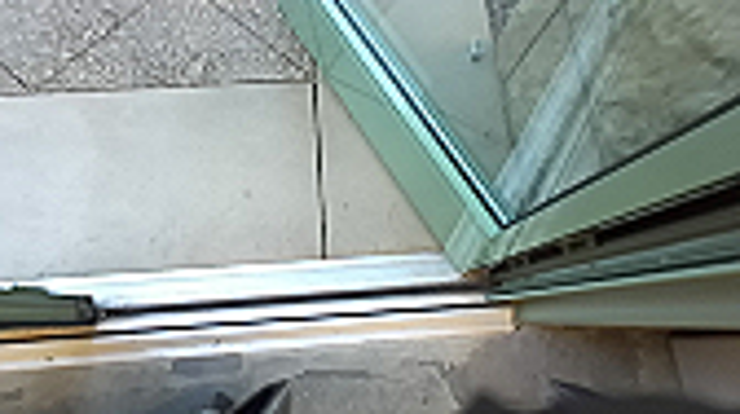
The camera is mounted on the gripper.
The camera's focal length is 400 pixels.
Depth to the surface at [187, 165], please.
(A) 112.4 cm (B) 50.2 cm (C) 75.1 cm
(A)
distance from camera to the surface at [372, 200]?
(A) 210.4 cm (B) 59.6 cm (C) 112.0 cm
(C)
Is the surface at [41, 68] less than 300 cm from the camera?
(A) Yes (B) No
(A)
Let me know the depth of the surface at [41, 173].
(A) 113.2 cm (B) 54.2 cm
(A)
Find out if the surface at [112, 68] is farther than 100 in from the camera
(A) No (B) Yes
(A)
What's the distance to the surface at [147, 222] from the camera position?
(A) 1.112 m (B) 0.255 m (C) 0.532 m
(A)
